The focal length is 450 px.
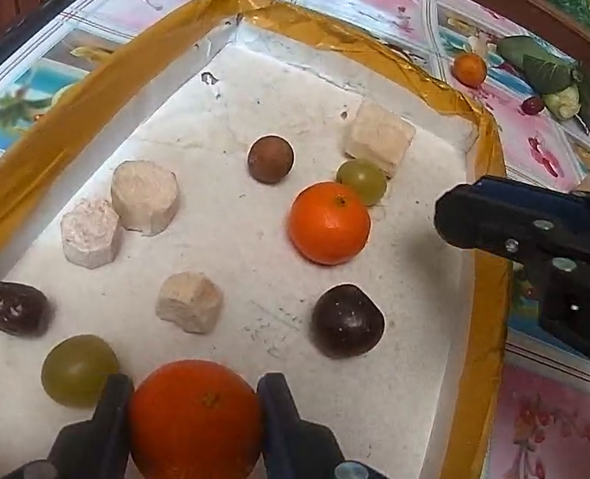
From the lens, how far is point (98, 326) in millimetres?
150

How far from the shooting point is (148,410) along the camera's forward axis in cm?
9.0

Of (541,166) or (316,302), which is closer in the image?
(316,302)

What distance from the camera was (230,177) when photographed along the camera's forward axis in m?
0.213

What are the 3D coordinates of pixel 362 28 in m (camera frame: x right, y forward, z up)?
(0.069, 0.381, 0.192)

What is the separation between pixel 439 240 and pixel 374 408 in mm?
102

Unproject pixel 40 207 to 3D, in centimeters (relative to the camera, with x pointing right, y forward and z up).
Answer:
(-9.9, 15.8, 1.4)

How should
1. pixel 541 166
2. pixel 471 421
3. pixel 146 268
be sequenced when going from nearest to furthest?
pixel 471 421 < pixel 146 268 < pixel 541 166

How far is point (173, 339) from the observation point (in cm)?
15.6

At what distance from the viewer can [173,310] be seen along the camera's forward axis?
15.3cm

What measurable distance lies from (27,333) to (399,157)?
19.2cm

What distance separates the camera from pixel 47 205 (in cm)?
16.1

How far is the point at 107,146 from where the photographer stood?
7.55 inches

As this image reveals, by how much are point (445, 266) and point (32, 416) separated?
0.638 feet

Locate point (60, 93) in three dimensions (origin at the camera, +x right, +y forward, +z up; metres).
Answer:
(-0.127, 0.220, 0.085)

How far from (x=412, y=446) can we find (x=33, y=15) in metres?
0.352

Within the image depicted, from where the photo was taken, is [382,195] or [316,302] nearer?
[316,302]

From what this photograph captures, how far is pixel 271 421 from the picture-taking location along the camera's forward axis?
0.095m

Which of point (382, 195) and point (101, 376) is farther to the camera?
point (382, 195)

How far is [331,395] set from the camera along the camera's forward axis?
0.162 meters

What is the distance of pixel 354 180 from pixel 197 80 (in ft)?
0.364

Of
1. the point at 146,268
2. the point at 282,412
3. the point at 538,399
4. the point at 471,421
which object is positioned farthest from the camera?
the point at 538,399

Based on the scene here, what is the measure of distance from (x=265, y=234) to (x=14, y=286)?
4.23 inches
